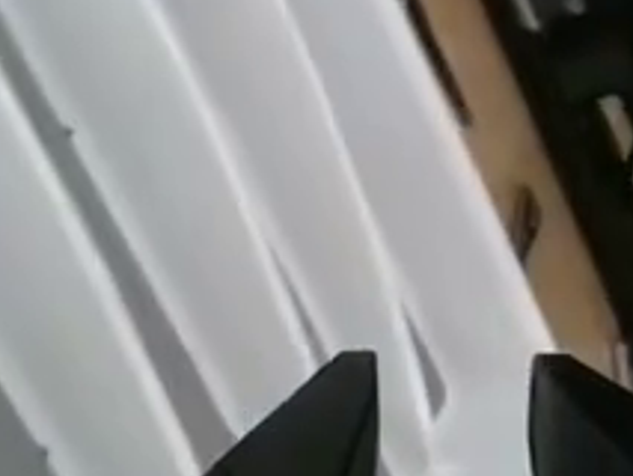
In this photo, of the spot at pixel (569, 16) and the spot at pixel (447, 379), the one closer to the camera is the spot at pixel (447, 379).
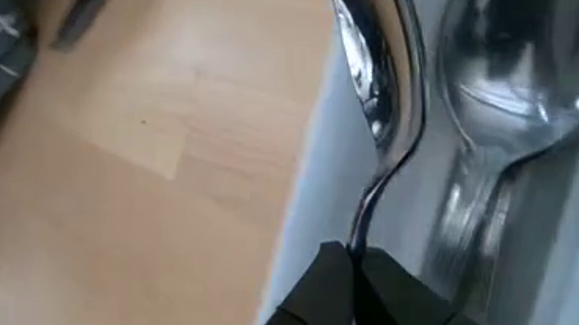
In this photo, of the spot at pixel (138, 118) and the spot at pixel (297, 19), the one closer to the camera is the spot at pixel (297, 19).
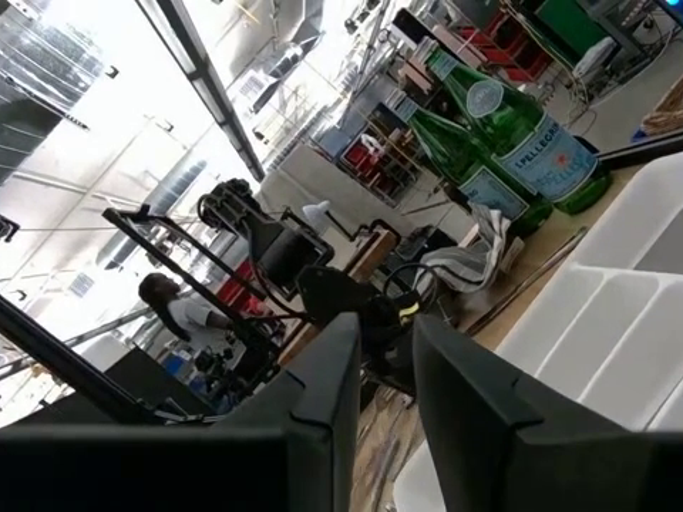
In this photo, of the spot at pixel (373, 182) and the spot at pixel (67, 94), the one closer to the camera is the spot at pixel (67, 94).
